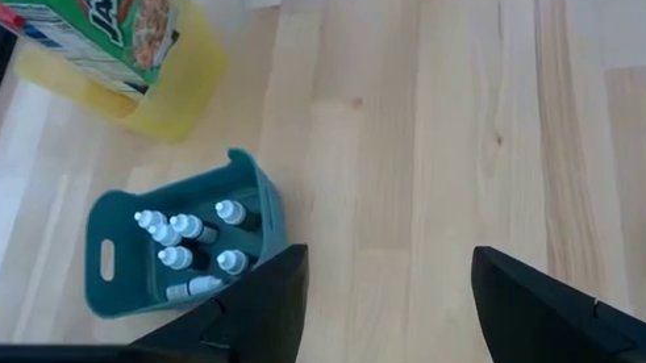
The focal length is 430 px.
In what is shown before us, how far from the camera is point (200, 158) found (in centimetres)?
41.0

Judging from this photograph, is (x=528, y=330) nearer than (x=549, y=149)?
Yes

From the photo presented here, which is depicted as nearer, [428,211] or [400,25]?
[428,211]

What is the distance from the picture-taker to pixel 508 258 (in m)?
0.096

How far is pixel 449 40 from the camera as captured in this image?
1.176 ft

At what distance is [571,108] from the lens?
0.305 meters

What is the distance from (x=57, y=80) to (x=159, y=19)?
0.116 m

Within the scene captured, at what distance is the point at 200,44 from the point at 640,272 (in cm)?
40.2

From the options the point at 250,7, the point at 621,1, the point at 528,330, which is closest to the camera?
the point at 528,330

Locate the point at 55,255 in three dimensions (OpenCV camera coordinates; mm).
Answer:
(-264, 74, 434)

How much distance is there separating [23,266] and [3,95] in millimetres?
239

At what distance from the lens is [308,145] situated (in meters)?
0.373

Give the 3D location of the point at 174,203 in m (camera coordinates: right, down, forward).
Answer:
(-0.128, 0.019, 0.375)

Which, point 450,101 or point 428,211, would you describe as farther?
point 450,101

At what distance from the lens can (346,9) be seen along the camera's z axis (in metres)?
0.408

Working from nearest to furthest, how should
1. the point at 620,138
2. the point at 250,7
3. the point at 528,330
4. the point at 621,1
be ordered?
the point at 528,330 → the point at 620,138 → the point at 621,1 → the point at 250,7

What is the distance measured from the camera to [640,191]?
0.271 meters

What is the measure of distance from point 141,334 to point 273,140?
0.664 ft

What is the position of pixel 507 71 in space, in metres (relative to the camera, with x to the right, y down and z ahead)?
(0.147, -0.088, 0.331)

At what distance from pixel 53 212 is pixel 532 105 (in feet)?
1.537

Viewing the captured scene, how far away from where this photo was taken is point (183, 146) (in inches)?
16.66

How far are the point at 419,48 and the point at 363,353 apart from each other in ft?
0.831

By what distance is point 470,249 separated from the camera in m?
0.298
